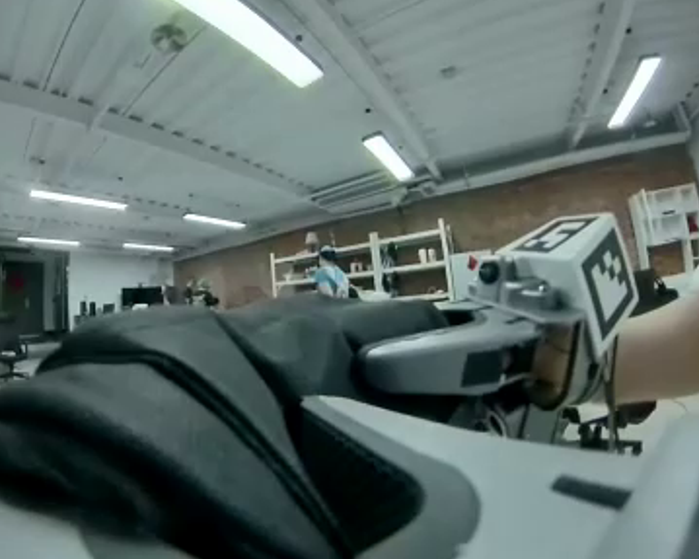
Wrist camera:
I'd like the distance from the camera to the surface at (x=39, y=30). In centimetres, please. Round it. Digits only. 76
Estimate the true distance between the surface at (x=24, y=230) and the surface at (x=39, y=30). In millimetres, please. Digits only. 3919
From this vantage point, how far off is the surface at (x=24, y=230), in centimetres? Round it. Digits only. 280
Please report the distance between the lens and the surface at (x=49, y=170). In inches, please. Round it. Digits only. 86
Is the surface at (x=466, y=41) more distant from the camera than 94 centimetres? Yes.
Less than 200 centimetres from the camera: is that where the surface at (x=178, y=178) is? No.
